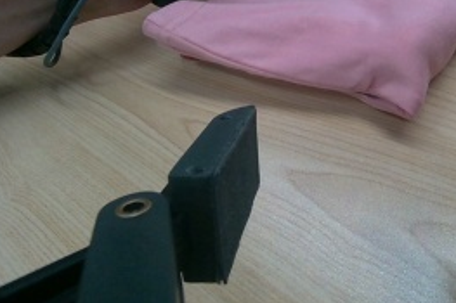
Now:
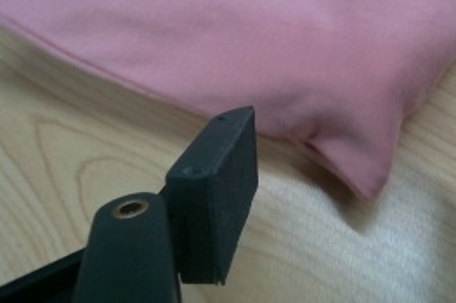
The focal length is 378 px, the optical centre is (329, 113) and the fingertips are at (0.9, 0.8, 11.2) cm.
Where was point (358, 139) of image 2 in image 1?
[401, 79]
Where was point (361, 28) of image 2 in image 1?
[396, 19]
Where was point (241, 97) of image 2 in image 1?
[326, 66]
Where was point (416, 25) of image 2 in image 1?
[432, 13]
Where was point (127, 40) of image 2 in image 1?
[252, 45]
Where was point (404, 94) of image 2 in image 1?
[428, 52]
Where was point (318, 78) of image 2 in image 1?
[372, 47]
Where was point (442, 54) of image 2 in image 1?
[453, 30]
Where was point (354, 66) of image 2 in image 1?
[394, 38]
